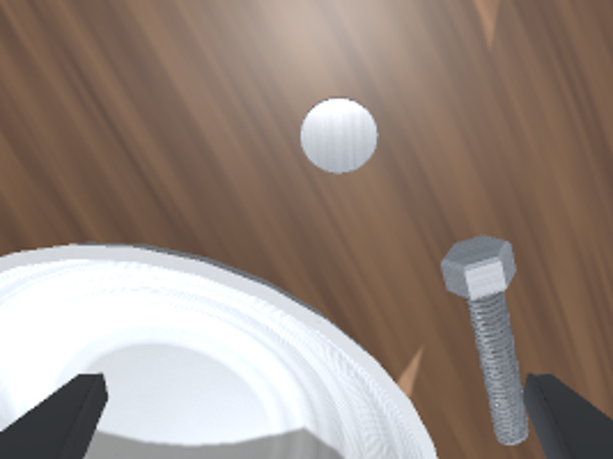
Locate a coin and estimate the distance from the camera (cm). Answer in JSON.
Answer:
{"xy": [338, 134], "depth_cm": 14.8}

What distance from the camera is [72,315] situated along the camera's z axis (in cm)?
16.0

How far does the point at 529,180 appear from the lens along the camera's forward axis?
5.99 inches

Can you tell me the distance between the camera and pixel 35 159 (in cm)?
15.3

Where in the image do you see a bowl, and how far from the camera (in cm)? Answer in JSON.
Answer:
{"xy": [187, 430], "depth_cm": 17.7}

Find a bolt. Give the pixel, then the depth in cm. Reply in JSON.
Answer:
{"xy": [483, 281], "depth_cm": 14.5}

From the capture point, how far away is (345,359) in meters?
0.142

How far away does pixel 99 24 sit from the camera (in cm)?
14.1
